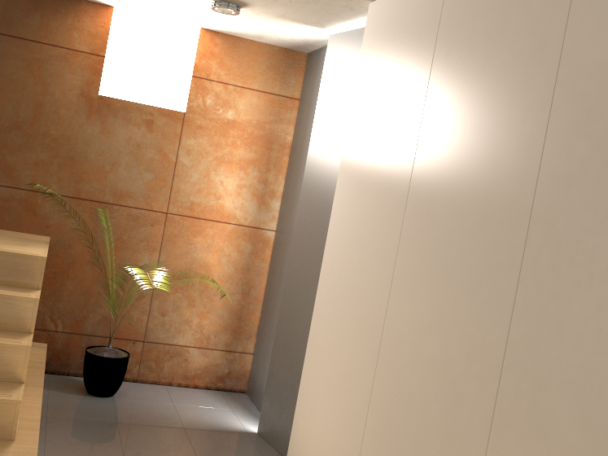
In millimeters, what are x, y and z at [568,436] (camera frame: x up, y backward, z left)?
(-531, -1891, -672)

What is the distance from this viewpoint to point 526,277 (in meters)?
2.15

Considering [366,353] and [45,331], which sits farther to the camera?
[45,331]

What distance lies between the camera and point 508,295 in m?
2.21

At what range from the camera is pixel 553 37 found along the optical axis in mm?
2194

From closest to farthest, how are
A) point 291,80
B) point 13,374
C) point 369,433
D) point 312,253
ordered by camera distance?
point 369,433 < point 13,374 < point 312,253 < point 291,80

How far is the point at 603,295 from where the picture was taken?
1850 mm

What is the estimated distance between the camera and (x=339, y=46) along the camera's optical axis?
4276mm

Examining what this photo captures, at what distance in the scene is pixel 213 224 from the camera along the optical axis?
5120 mm

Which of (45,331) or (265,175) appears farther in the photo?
(265,175)

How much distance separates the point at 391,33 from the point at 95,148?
2366mm

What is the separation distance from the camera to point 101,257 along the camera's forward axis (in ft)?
16.1

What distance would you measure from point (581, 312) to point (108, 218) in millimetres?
3521

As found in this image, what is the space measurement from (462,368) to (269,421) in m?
2.25

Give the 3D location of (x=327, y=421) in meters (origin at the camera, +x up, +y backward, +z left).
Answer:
(-0.88, -3.32, -0.11)

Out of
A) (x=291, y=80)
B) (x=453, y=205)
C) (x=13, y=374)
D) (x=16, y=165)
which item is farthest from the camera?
(x=291, y=80)

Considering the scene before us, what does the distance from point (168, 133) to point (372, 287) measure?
7.89 feet

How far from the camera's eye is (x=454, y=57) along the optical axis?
2.74 meters

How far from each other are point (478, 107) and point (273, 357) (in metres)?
2.42

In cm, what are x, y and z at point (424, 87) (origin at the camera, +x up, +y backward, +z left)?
(57, -293, -49)

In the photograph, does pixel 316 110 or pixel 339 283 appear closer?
pixel 339 283

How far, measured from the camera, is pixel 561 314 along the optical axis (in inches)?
78.1

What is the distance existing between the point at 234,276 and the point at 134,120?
4.31 ft
